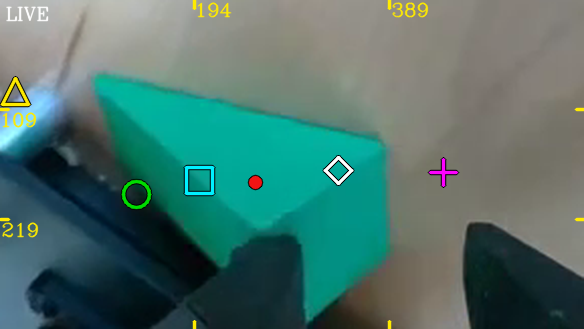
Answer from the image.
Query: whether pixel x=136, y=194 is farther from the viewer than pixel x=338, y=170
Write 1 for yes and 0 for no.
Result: 1
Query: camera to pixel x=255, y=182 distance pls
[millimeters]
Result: 110 mm.
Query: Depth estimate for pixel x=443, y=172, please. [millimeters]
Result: 106 mm.
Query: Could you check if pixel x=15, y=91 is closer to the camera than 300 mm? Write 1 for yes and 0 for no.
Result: 1
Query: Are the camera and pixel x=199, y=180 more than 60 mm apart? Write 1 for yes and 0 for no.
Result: 1
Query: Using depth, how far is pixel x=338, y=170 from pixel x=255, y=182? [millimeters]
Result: 14 mm.
